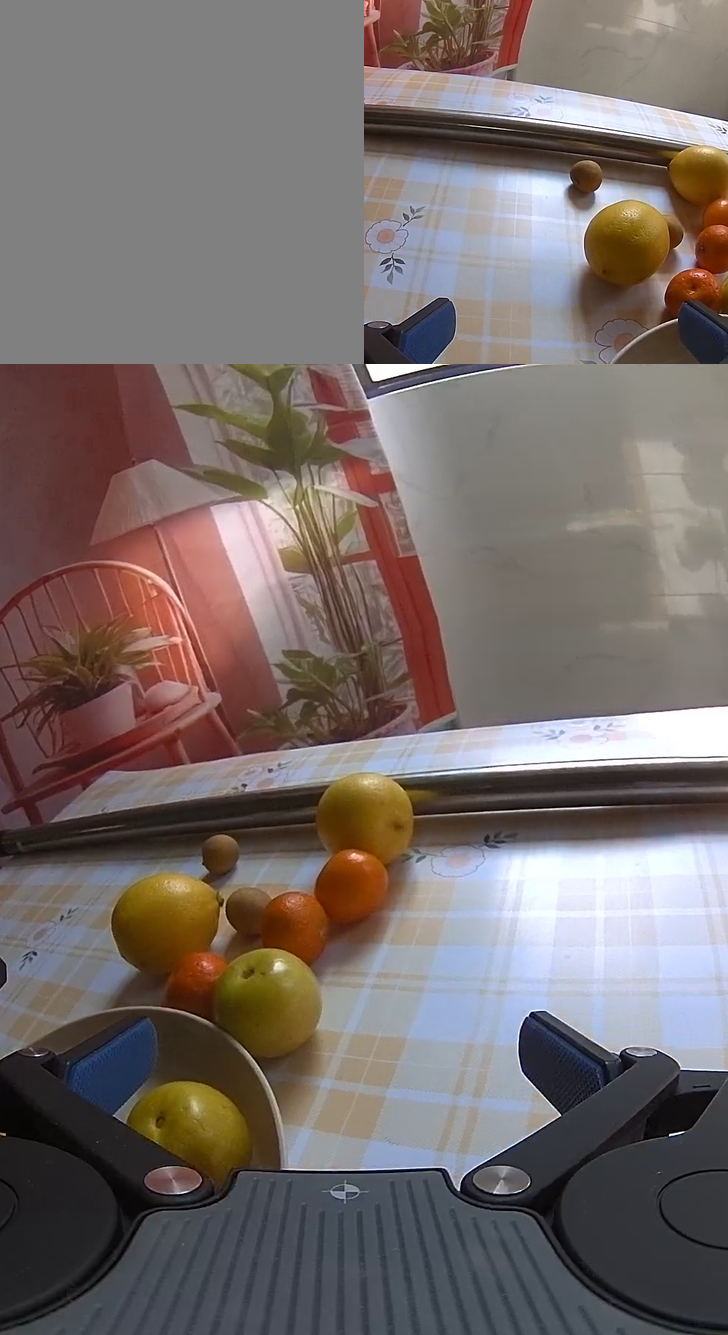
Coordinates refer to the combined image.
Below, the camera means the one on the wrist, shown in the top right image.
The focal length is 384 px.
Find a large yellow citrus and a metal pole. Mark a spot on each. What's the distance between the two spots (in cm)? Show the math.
Large yellow citrus: pixel (627, 242), depth ≈ 23.2 cm
Metal pole: pixel (419, 121), depth ≈ 32.1 cm
Difference in the image plane ≈ 19.7 cm
Depth difference = 32.1 - 23.2 = 8.9 cm
Distance = sqrt(difference in the image plane^2 + depth difference^2) = sqrt(19.7^2 + 8.9^2) = 21.6 cm
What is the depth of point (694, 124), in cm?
48.0
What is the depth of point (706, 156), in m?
0.32
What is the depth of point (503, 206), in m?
0.29
